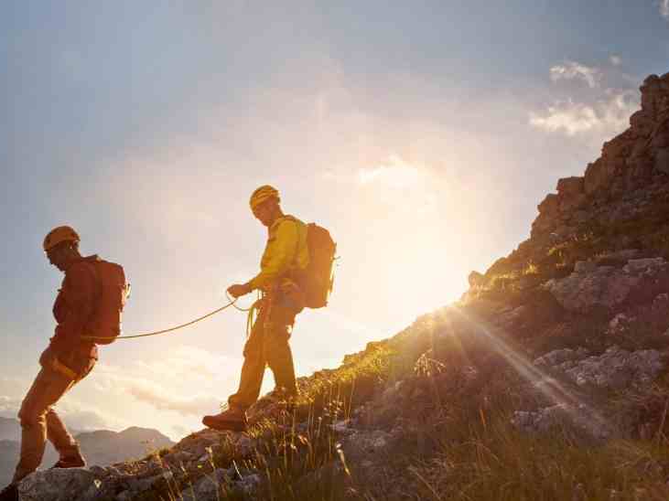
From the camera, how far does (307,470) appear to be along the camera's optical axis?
12.8 ft

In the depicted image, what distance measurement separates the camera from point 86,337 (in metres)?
6.56

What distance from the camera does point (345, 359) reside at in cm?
1336

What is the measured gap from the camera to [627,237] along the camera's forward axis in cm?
1166

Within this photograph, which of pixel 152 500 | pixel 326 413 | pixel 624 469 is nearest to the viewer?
pixel 624 469

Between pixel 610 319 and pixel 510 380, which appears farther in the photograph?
pixel 610 319

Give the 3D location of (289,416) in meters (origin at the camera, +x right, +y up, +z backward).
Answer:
(-0.52, -1.92, -5.86)

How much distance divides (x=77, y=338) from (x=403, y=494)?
5.01 meters

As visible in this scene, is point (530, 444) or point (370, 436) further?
point (370, 436)

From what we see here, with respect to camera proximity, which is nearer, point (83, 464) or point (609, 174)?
point (83, 464)

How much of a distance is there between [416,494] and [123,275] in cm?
536

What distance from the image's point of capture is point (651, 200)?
1823cm

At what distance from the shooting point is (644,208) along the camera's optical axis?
1625 cm

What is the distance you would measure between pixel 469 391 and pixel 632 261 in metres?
5.00

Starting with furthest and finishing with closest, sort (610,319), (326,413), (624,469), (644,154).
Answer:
(644,154), (610,319), (326,413), (624,469)

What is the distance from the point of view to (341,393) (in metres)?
6.63

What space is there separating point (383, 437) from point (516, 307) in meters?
4.66

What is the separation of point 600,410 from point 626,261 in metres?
6.03

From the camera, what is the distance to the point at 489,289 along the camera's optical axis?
11.4 m

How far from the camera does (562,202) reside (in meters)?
34.1

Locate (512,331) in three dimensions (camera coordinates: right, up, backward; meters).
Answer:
(2.59, -1.19, -7.62)

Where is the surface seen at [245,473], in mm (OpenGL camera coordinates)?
(-797, -1992, -4516)

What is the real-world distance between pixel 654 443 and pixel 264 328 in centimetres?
424
